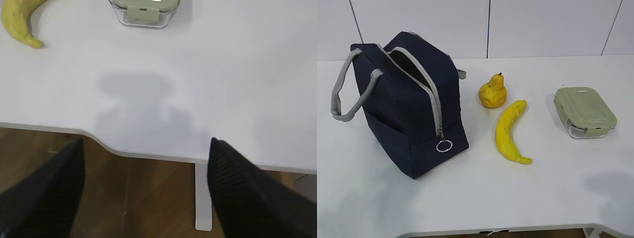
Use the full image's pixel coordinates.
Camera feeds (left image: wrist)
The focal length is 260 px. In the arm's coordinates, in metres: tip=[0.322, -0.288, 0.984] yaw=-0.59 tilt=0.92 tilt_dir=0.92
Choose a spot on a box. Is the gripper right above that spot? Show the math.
Box: pixel (144, 4)
Going straight down, the gripper lands at: (123, 233)
Gap right in the image ≈ 0.014 m
Gap up in the image ≈ 0.261 m
Image right, in the arm's axes = (cos(yaw), sin(yaw)) = (cos(-0.59), sin(-0.59)) = (0.831, -0.556)
Image up, in the arm's axes = (-sin(yaw), cos(yaw)) = (0.556, 0.831)
Move = gap right × image right + gap up × image up = 0.014 × (0.831, -0.556) + 0.261 × (0.556, 0.831) = (0.157, 0.209) m
New position = tip + move = (0.322, -0.288) + (0.157, 0.209) = (0.479, -0.079) m
Distance to move = √(0.157² + 0.209²) = 0.261 m
Lined up (within 0.02 m)? 0.261 ≥ 0.02, so no
